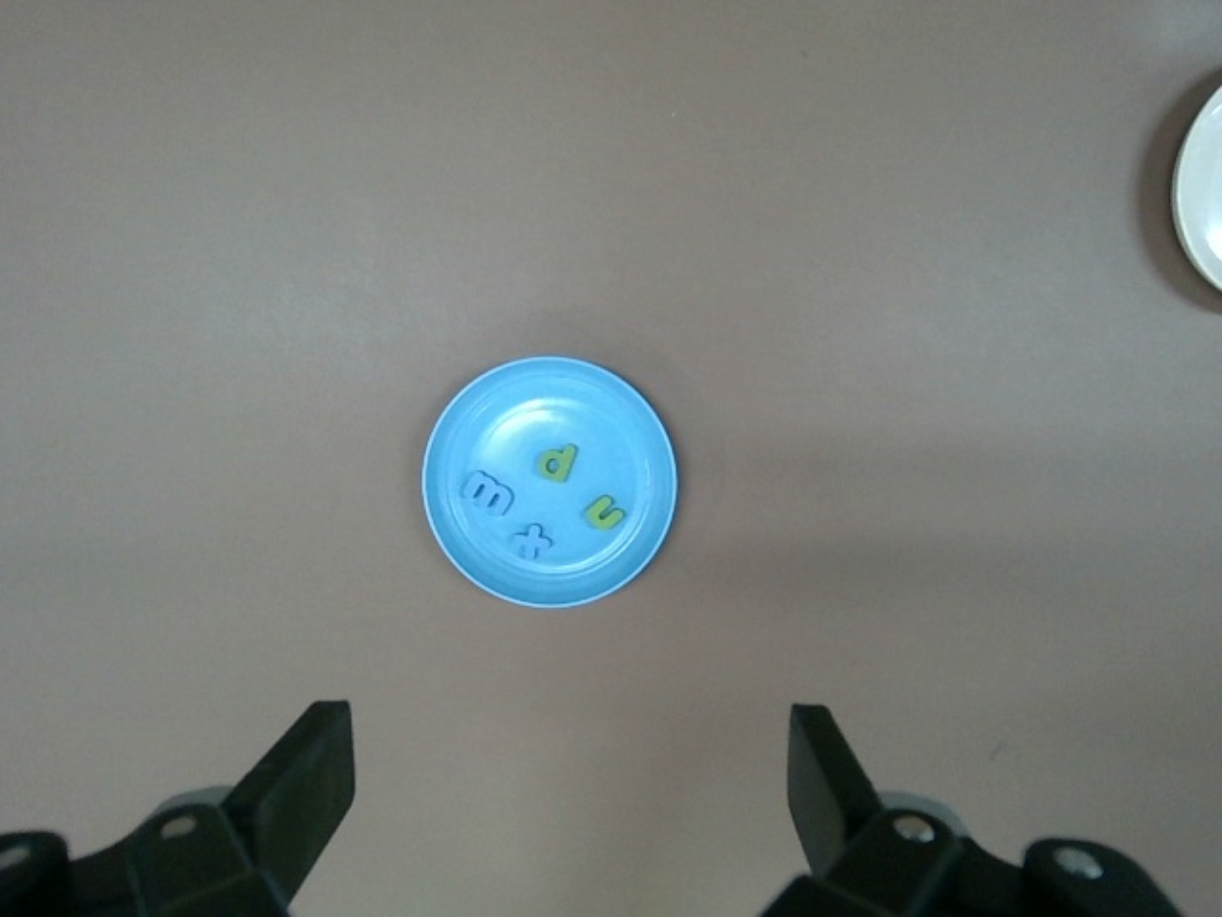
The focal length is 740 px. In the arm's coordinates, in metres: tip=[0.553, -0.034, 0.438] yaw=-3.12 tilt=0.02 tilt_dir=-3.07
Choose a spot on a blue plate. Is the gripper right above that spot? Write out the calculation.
Blue plate: pixel (548, 476)
Going straight down, the gripper lands at: (595, 496)
Error right in the image ~ -0.037 m
Error up in the image ~ 0.018 m
Image right, in the arm's axes = (cos(yaw), sin(yaw)) = (cos(-3.12), sin(-3.12)) = (-1.000, -0.022)
Image up, in the arm's axes = (-sin(yaw), cos(yaw)) = (0.022, -1.000)
Move = error right * image right + error up * image up = -0.037 * (-1.000, -0.022) + 0.018 * (0.022, -1.000) = (0.037, -0.017) m
Goal = tip + move = (0.553, -0.034) + (0.037, -0.017) = (0.590, -0.051) m
Distance to move = sqrt(0.037**2 + (-0.017)**2) = 0.041 m
Lined up (within 0.02 m)? 0.041 >= 0.02, so no
